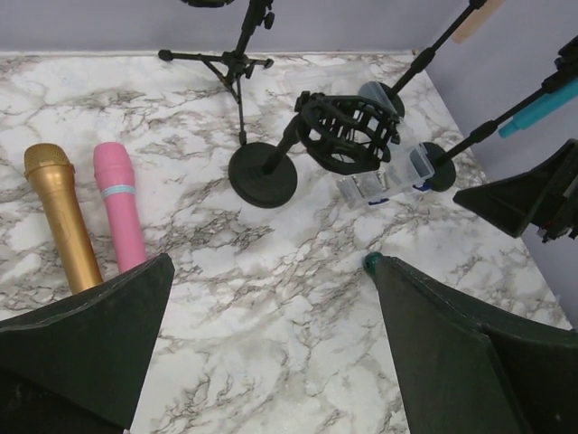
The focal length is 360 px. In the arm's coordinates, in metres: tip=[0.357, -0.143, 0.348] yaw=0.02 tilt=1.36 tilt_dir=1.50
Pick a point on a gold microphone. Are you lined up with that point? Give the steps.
Gold microphone: pixel (49, 171)
Going straight down, the gripper lands at: (179, 352)
Error right in the picture ≈ -0.173 m
Error up in the picture ≈ 0.176 m
Picture right, in the arm's axes = (cos(yaw), sin(yaw)) = (cos(0.02), sin(0.02)) = (1.000, 0.020)
Picture up, in the arm's axes = (-sin(yaw), cos(yaw)) = (-0.020, 1.000)
Move = error right × picture right + error up × picture up = -0.173 × (1.000, 0.020) + 0.176 × (-0.020, 1.000) = (-0.177, 0.173) m
Target = tip + move = (0.357, -0.143) + (-0.177, 0.173) = (0.180, 0.030) m
Distance to move = √((-0.177)² + 0.173²) = 0.248 m
Lined up (within 0.02 m)? 0.248 ≥ 0.02, so no
